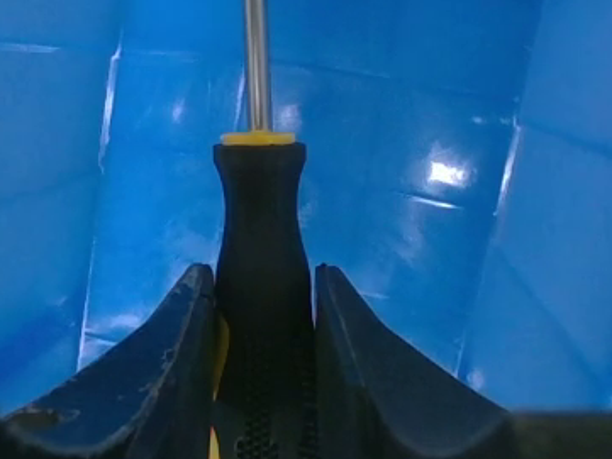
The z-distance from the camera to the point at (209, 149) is 22.4 cm.
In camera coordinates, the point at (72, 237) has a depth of 21.2 cm.
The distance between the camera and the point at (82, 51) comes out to 19.2 cm.
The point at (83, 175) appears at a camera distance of 21.1 cm.
